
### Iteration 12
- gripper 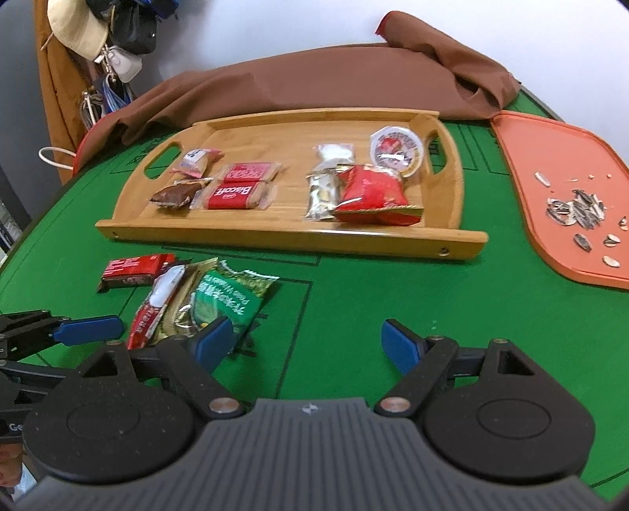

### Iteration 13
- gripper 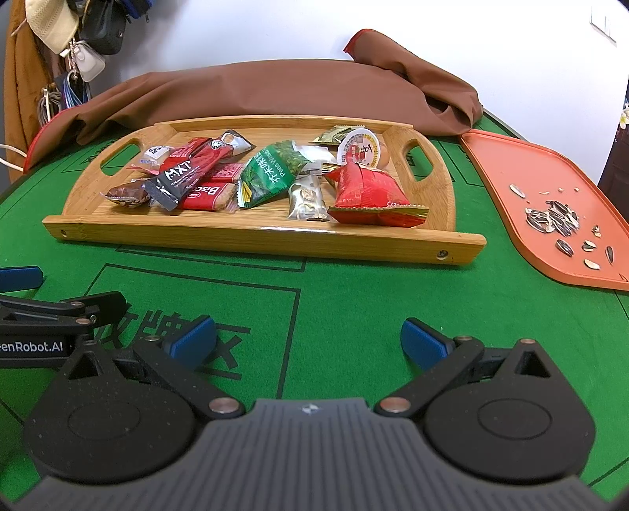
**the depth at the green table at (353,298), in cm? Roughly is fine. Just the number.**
18

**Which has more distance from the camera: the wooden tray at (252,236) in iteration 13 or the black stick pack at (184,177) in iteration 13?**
black stick pack

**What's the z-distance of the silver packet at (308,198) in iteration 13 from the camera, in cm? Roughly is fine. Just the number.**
21

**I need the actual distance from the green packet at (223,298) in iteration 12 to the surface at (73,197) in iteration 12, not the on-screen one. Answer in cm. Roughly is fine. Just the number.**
47

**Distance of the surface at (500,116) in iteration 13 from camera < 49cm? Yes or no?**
No.

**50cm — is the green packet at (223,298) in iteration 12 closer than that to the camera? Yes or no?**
Yes.

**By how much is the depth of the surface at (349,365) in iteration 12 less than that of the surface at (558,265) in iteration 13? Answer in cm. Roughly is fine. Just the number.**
3

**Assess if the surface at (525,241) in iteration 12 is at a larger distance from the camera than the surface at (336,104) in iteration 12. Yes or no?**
No.

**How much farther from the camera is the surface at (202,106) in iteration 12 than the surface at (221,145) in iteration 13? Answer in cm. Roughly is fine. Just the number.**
19

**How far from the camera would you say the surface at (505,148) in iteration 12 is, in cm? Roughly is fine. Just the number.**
30

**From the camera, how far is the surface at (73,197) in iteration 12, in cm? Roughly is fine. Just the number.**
41

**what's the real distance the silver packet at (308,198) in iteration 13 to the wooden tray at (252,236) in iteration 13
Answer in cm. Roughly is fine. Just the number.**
5

